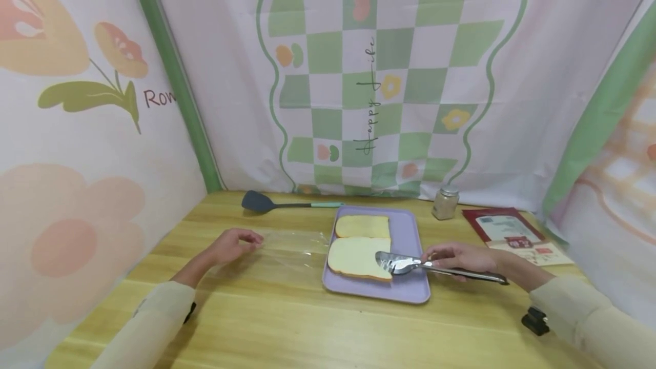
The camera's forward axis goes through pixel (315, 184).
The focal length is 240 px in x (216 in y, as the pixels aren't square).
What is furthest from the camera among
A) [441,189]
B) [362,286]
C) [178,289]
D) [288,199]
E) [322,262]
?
[288,199]

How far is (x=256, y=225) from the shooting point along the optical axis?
2.357 feet

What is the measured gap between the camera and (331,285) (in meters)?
0.516

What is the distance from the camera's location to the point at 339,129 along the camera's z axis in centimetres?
62.3

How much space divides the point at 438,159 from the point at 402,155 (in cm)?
10.0

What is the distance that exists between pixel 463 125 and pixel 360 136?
253mm

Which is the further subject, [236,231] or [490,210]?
[490,210]

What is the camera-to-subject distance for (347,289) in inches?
19.92

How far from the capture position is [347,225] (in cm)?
66.5

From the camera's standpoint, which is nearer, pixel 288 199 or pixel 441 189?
pixel 441 189

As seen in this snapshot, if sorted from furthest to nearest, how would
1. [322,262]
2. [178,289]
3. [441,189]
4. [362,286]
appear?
[441,189]
[322,262]
[362,286]
[178,289]

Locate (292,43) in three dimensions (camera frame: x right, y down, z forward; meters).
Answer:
(-0.051, -0.351, 0.547)

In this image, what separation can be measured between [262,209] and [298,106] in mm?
366

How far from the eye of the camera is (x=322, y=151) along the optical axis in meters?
0.681

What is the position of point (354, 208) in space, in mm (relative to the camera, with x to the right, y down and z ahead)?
(118, 80, 734)

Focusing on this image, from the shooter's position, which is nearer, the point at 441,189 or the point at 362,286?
the point at 362,286

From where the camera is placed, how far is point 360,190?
77.8 cm

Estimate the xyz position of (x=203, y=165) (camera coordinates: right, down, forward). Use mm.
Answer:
(-373, -69, 812)

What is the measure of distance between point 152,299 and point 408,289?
0.464 m

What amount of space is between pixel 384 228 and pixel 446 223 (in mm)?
176

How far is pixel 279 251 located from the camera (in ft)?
1.996

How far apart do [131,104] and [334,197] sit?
23.29 inches

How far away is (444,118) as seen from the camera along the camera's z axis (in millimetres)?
605
